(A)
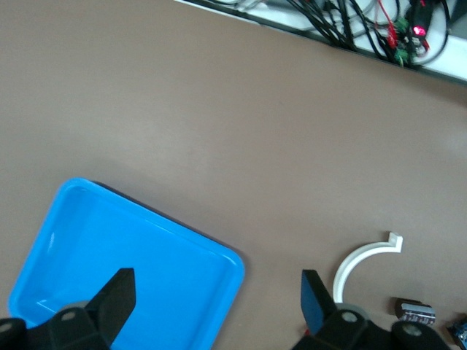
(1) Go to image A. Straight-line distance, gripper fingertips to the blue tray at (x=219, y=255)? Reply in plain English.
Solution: roughly 31.6 centimeters
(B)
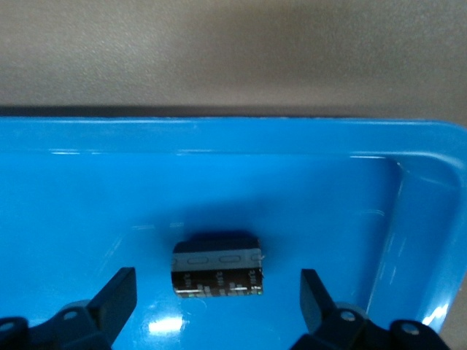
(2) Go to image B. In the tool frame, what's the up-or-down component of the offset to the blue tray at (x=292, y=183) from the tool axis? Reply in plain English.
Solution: Should be 6.0 centimeters up.
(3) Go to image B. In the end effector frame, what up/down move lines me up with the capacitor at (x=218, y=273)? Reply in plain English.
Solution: Around 1.6 centimeters up, I think.
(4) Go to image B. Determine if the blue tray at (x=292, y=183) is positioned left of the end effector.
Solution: no
